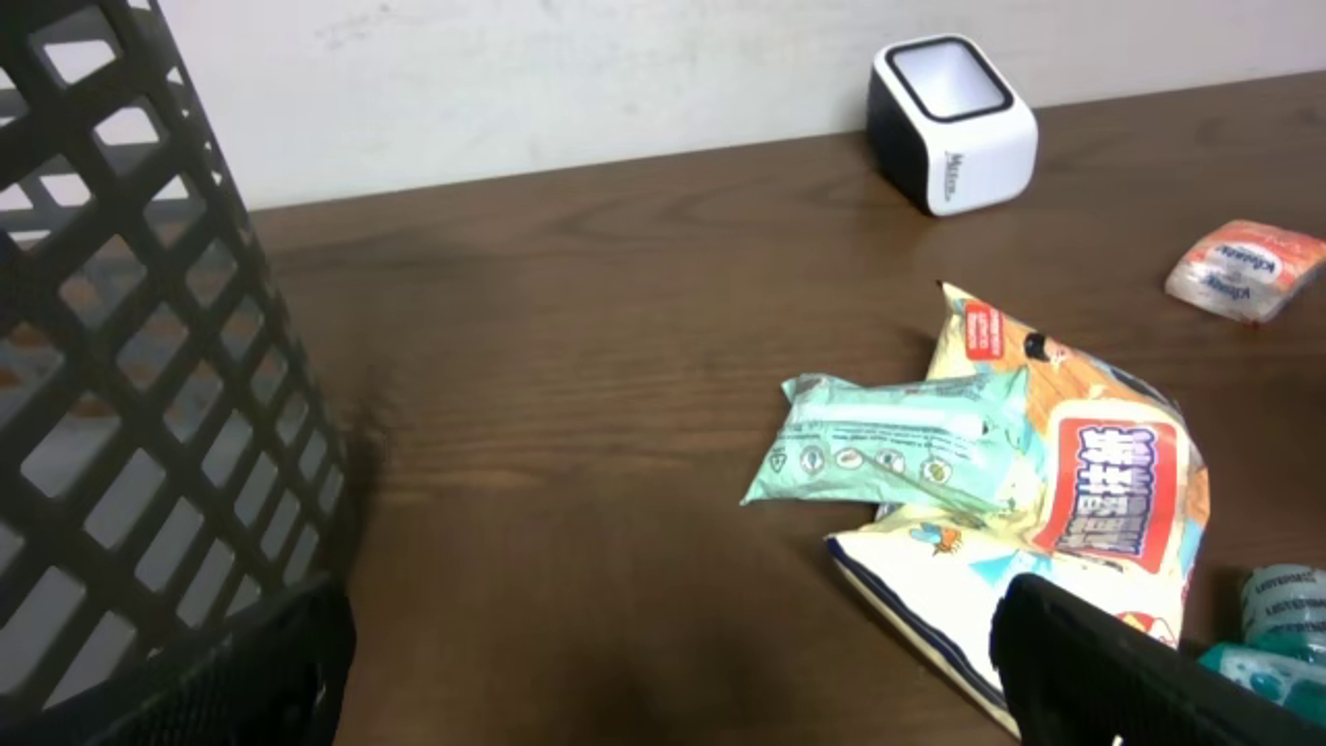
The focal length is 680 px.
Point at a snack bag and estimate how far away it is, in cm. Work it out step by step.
Pixel: (1246, 270)
Edge pixels: (1230, 318), (1262, 224)
Size in the image = √((1262 - 1230)² + (318 - 224)²) = 99 px
True size ≈ 5.8 cm
Distance from the camera = focal length · true size / size in the image = 680 · 5.8 / 99 = 39.8 cm
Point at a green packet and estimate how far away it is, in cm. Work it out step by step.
Pixel: (918, 444)
Edge pixels: (771, 449), (1024, 439)
Size in the image = √((1024 - 771)² + (449 - 439)²) = 253 px
True size ≈ 10.6 cm
Distance from the camera = focal length · true size / size in the image = 680 · 10.6 / 253 = 28.5 cm
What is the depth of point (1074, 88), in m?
0.59
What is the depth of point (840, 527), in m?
0.32
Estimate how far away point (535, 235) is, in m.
0.52
